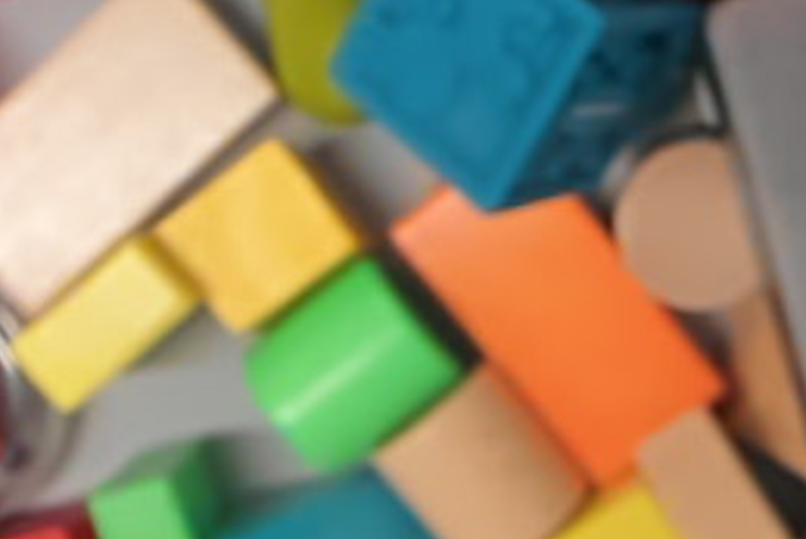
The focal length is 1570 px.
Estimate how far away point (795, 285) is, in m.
0.362
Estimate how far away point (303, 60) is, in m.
0.393
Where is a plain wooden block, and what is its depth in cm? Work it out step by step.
Location: (150, 85)
Endpoints: (34, 72), (158, 203)
Apparent size = sqrt((158 - 34)**2 + (203 - 72)**2) = 180 px
Physical size ~ 4.4 cm
Distance from the camera = focal length * physical size / apparent size = 1570 * 4.4 / 180 = 38.4 cm
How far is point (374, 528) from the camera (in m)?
0.437
